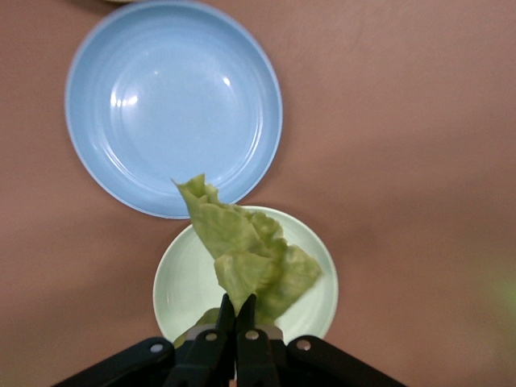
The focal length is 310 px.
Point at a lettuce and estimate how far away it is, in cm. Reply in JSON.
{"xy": [256, 262], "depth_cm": 14.3}
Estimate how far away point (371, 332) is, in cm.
36.5
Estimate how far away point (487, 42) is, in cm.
30.0
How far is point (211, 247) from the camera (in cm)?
15.4
